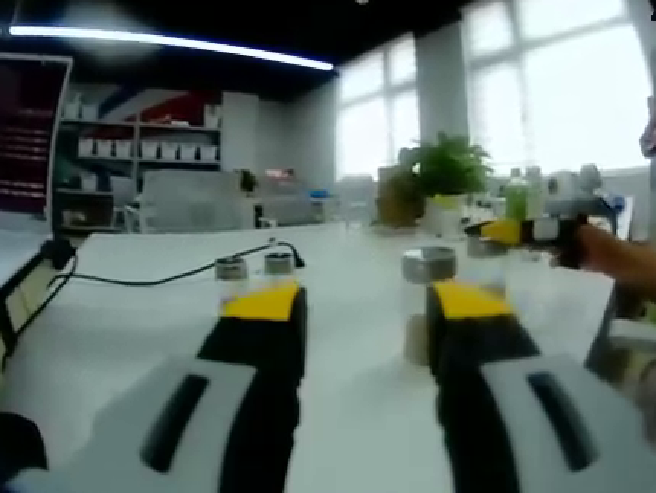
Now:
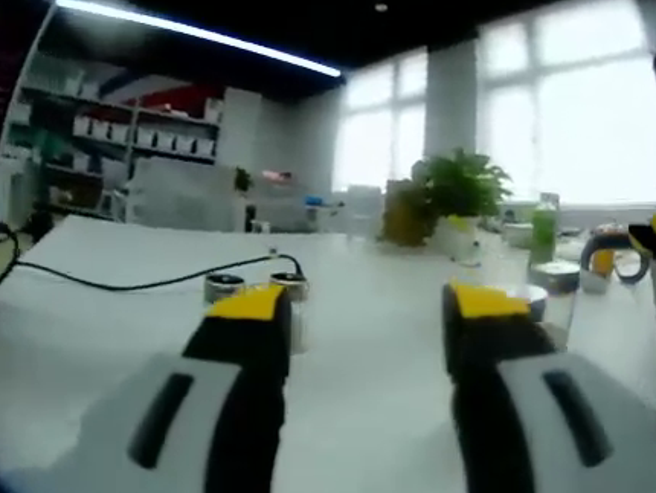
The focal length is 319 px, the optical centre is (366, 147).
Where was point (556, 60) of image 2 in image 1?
[538, 34]
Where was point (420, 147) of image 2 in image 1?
[415, 131]
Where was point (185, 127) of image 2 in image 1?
[187, 136]
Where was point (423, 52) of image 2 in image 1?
[410, 38]
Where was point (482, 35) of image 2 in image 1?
[465, 17]
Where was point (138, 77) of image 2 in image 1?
[135, 92]
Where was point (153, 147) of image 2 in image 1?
[158, 159]
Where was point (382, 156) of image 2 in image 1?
[379, 143]
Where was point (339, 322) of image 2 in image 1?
[329, 291]
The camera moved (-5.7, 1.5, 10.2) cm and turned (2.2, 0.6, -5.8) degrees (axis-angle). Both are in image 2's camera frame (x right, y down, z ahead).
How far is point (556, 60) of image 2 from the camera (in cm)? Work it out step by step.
Same point in image 1: (538, 34)
Lens distortion: too large to triangulate
Estimated depth ≈ 233.4 cm
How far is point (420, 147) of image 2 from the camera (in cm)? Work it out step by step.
Same point in image 1: (415, 131)
Lens distortion: small
Without the rotation = (415, 131) rotated by (-2.2, -0.6, 5.8) degrees = (412, 148)
Parallax in x = 412 - 420 = -8 px, too small to triangulate
Estimated depth ≈ 347.1 cm
